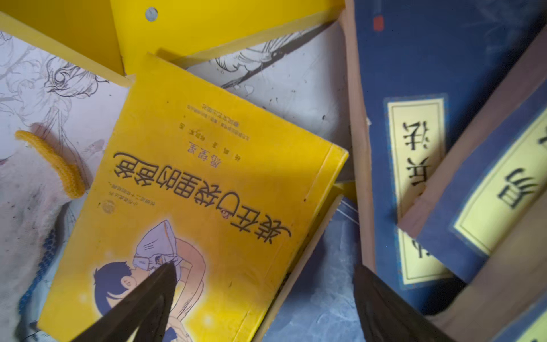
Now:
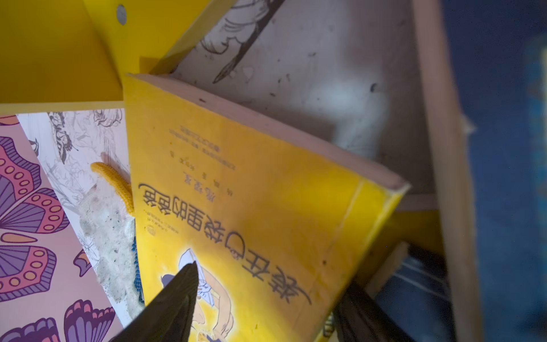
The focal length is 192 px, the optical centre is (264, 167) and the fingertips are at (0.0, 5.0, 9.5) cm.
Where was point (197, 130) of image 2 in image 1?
[220, 109]
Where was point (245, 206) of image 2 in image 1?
[248, 168]
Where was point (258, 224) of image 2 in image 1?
[257, 181]
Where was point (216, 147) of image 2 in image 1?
[236, 123]
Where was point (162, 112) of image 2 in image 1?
[186, 92]
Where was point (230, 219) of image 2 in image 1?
[230, 181]
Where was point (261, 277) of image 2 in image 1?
[248, 229]
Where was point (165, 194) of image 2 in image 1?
[153, 164]
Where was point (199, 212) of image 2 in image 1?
[195, 179]
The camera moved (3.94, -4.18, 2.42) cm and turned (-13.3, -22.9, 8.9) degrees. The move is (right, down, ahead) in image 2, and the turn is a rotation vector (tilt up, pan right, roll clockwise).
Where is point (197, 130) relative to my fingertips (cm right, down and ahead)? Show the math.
In image 1: (220, 109)
Lens distortion: small
With the camera's turn undone = (220, 109) rotated by (13.3, 22.9, -8.9) degrees = (284, 60)
Shift in x = 284 − 197 = 87 px
Pixels from centre = 284 − 264 = 20 px
Depth = (focal length × move right − pixels from centre × move ahead) / shift = (192 × 3.94 − 20 × 2.42) / 87 = (756.48 − 48.4) / 87 = 708.08 / 87 = 8.1 cm
Right of the camera ≈ -2.9 cm
Down from the camera ≈ -1.4 cm
Offset = (right, down, depth) − fingertips = (-2.9, -1.4, 8.1) − (0.0, 5.0, 9.5) = (-2.9, -6.4, -1.4) cm
Between the fingers? no
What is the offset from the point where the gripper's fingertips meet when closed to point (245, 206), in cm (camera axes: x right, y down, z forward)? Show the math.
In image 1: (248, 168)
Lens distortion: small
With the camera's turn undone = (248, 168) rotated by (13.3, 22.9, -8.9) degrees = (324, 117)
Shift in y = 117 − 206 = -89 px
Pixels from centre = 117 − 167 = -50 px
Depth = (focal length × move down − pixels from centre × move ahead) / shift = (192 × (-4.18) − (-50) × 2.42) / (-89) = (-802.56 − (-121)) / (-89) = -681.56 / (-89) = 7.7 cm
Right of the camera = (x − centre x) × depth / focal length = (245 − 264) × 7.7 / 192 = -0.8 cm
Down from the camera = (y − centre y) × depth / focal length = (206 − 167) × 7.7 / 192 = 1.6 cm
Offset = (right, down, depth) − fingertips = (-0.8, 1.6, 7.7) − (0.0, 5.0, 9.5) = (-0.8, -3.4, -1.8) cm
Between the fingers? no
